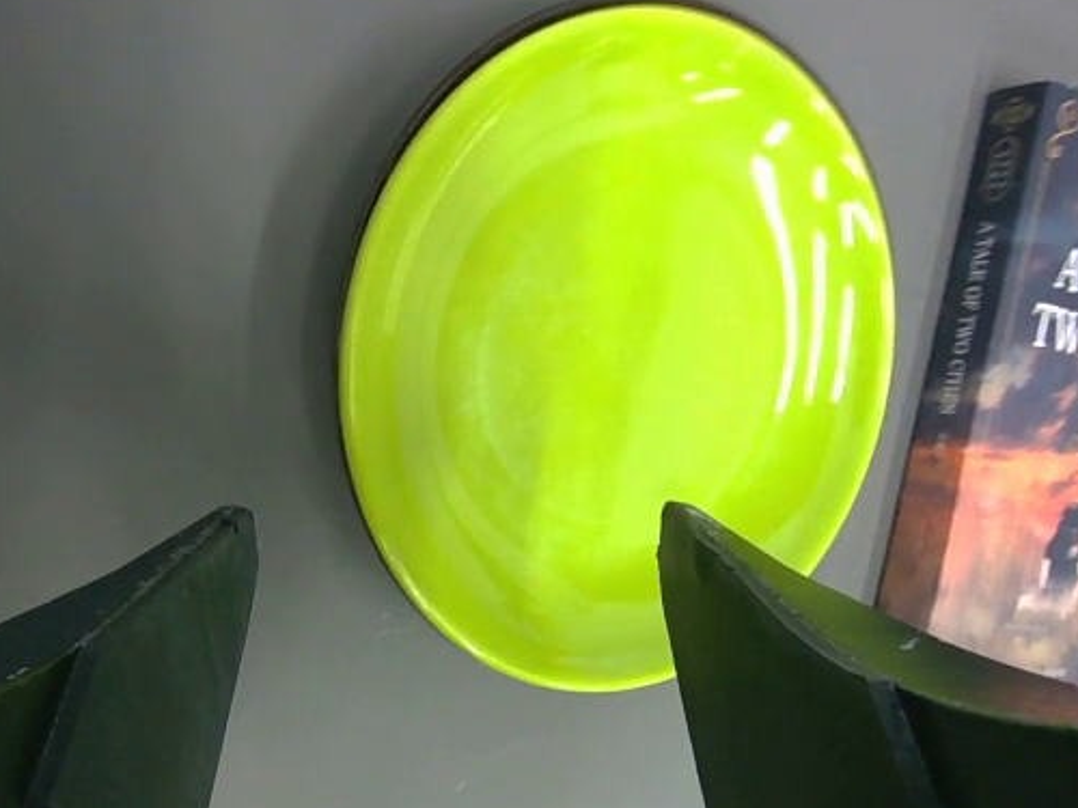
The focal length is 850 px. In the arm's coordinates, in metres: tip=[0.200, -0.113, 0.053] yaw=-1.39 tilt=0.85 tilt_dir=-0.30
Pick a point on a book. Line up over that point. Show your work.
Book: pixel (1005, 561)
Going straight down, the gripper lands at: (399, 497)
Gap right in the picture ≈ 0.213 m
Gap up in the picture ≈ -0.046 m
Picture right, in the arm's axes = (cos(yaw), sin(yaw)) = (cos(-1.39), sin(-1.39)) = (0.180, -0.984)
Picture up, in the arm's axes = (-sin(yaw), cos(yaw)) = (0.984, 0.180)
Move = gap right × picture right + gap up × picture up = 0.213 × (0.180, -0.984) + (-0.046) × (0.984, 0.180) = (-0.007, -0.218) m
Target = tip + move = (0.200, -0.113) + (-0.007, -0.218) = (0.193, -0.331) m
Distance to move = √((-0.007)² + (-0.218)²) = 0.218 m
Lined up to begin with (within 0.02 m)? 0.218 ≥ 0.02, so no
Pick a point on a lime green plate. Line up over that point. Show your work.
Lime green plate: pixel (622, 296)
Going straight down, the gripper lands at: (399, 497)
Gap right in the picture ≈ 0.061 m
Gap up in the picture ≈ 0.041 m
Picture right, in the arm's axes = (cos(yaw), sin(yaw)) = (cos(-1.39), sin(-1.39)) = (0.180, -0.984)
Picture up, in the arm's axes = (-sin(yaw), cos(yaw)) = (0.984, 0.180)
Move = gap right × picture right + gap up × picture up = 0.061 × (0.180, -0.984) + 0.041 × (0.984, 0.180) = (0.051, -0.053) m
Target = tip + move = (0.200, -0.113) + (0.051, -0.053) = (0.251, -0.166) m
Distance to move = √(0.051² + (-0.053)²) = 0.074 m
Lined up to begin with (within 0.02 m)? 0.074 ≥ 0.02, so no
